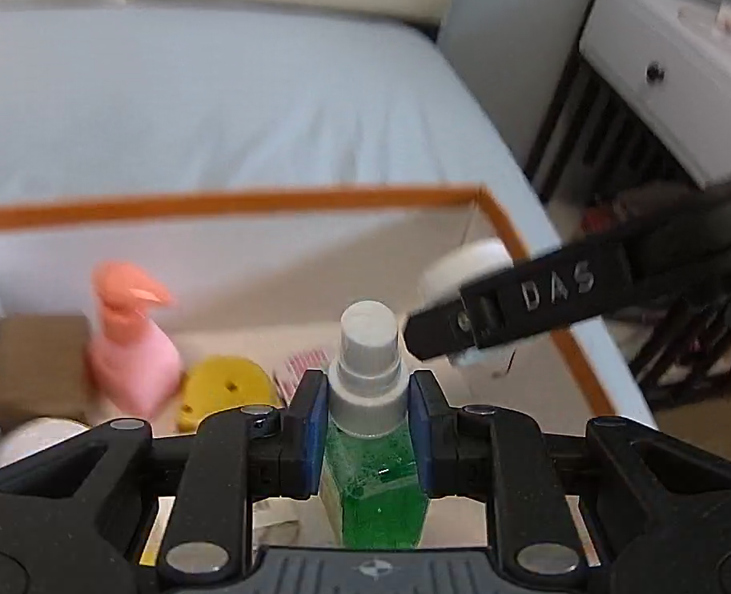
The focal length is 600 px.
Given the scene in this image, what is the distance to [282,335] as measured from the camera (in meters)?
0.386

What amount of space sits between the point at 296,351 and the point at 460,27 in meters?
0.710

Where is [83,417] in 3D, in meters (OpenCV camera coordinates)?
(-0.150, 0.067, 0.291)

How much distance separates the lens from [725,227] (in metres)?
0.092

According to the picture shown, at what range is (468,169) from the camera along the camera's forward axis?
22.28 inches

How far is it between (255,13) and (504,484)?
2.531 ft

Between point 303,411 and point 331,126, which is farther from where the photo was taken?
point 331,126

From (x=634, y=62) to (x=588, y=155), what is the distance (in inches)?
14.05

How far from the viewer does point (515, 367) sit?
0.315 metres

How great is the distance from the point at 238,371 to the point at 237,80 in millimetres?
380

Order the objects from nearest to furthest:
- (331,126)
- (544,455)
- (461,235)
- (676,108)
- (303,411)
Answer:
1. (544,455)
2. (303,411)
3. (461,235)
4. (331,126)
5. (676,108)

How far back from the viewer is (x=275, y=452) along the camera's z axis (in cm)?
10.3

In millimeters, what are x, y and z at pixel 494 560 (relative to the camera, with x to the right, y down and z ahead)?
(15, 31, 64)

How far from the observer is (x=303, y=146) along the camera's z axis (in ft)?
1.766

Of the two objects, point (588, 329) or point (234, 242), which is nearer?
point (234, 242)

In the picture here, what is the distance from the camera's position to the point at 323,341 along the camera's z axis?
1.277ft

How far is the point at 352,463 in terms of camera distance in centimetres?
14.3

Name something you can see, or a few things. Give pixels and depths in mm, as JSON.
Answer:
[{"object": "green spray bottle", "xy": [371, 487], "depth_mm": 146}, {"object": "orange-rimmed white box", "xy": [227, 198], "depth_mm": 299}, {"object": "white nightstand", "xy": [692, 76], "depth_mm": 658}]
